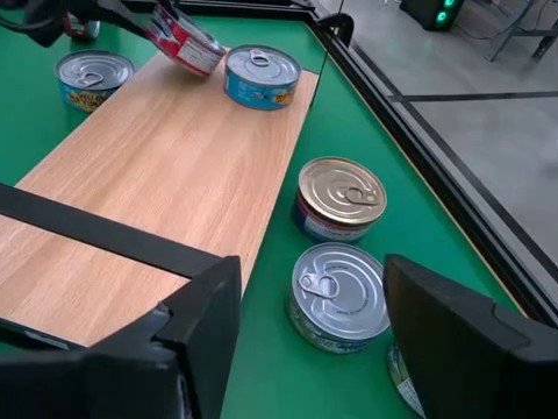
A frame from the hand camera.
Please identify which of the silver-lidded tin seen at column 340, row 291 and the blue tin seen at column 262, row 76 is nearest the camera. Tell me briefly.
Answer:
the silver-lidded tin
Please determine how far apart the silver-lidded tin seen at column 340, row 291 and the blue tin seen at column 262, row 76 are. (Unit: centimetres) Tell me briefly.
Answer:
About 24.1 centimeters.
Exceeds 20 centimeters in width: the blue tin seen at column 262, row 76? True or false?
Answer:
false
